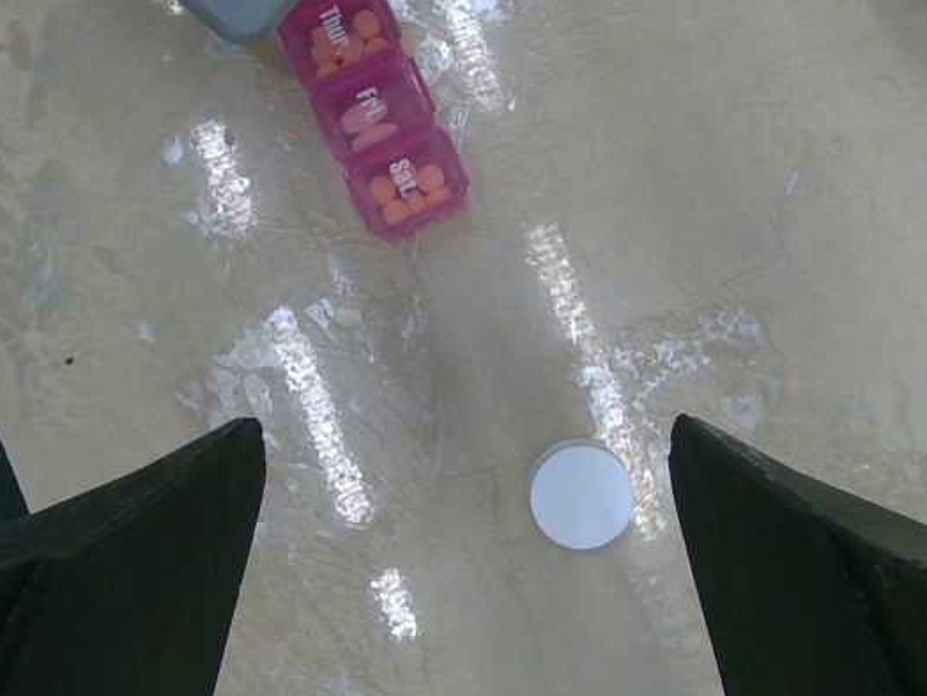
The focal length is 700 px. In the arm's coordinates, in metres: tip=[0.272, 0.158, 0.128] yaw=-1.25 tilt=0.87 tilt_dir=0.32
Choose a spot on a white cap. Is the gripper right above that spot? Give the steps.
White cap: at (582, 489)
Spot straight below the gripper: (470, 395)
Gap right in the image ≈ 0.041 m
Gap up in the image ≈ -0.034 m
Image right, in the arm's axes = (cos(yaw), sin(yaw)) = (cos(-1.25), sin(-1.25)) = (0.315, -0.949)
Image up, in the arm's axes = (-sin(yaw), cos(yaw)) = (0.949, 0.315)
Move = gap right · image right + gap up · image up = 0.041 · (0.315, -0.949) + (-0.034) · (0.949, 0.315) = (-0.019, -0.050) m
New position = tip + move = (0.272, 0.158) + (-0.019, -0.050) = (0.253, 0.108) m
Distance to move = √((-0.019)² + (-0.050)²) = 0.053 m
Lined up (within 0.02 m)? 0.053 ≥ 0.02, so no
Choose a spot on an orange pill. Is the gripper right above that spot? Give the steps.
Orange pill: at (381, 188)
Spot straight below the gripper: (470, 395)
Gap right in the image ≈ -0.032 m
Gap up in the image ≈ 0.076 m
Image right, in the arm's axes = (cos(yaw), sin(yaw)) = (cos(-1.25), sin(-1.25)) = (0.315, -0.949)
Image up, in the arm's axes = (-sin(yaw), cos(yaw)) = (0.949, 0.315)
Move = gap right · image right + gap up · image up = -0.032 · (0.315, -0.949) + 0.076 · (0.949, 0.315) = (0.062, 0.054) m
New position = tip + move = (0.272, 0.158) + (0.062, 0.054) = (0.334, 0.212) m
Distance to move = √(0.062² + 0.054²) = 0.082 m
Lined up (within 0.02 m)? 0.082 ≥ 0.02, so no
